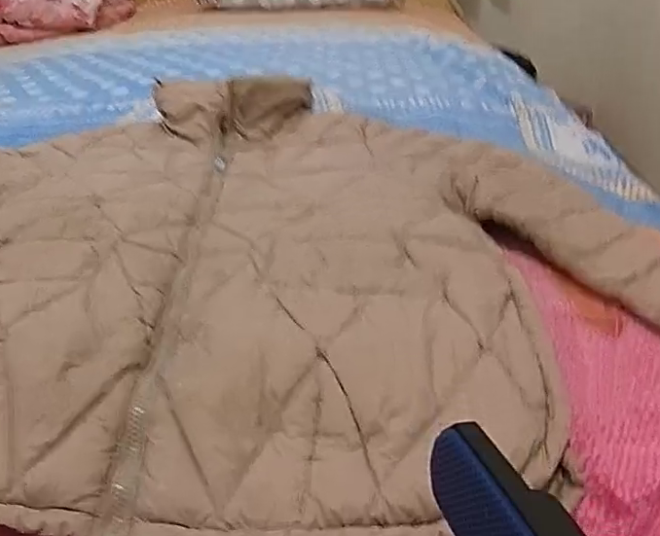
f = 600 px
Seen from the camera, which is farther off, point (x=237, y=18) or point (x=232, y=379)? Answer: point (x=237, y=18)
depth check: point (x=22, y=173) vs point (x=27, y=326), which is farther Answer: point (x=22, y=173)
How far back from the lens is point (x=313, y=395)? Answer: roughly 0.336 m
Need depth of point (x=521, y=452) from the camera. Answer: roughly 0.289 m
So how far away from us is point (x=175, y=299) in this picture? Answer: roughly 0.412 m
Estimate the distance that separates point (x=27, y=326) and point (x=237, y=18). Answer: roughly 1.402 m
